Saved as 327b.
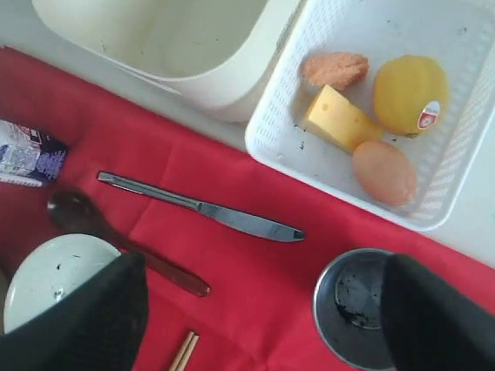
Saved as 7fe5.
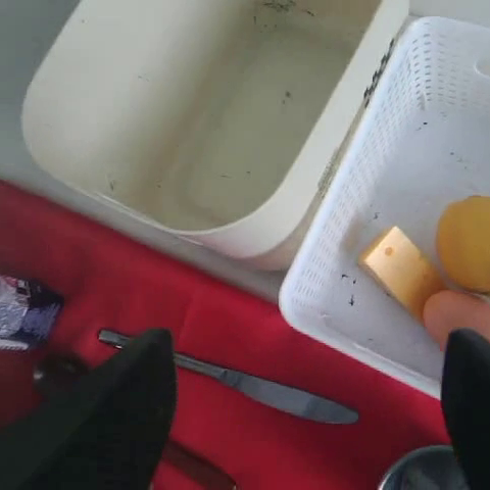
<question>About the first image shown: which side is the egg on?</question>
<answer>right</answer>
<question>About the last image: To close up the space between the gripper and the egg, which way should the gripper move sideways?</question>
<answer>right</answer>
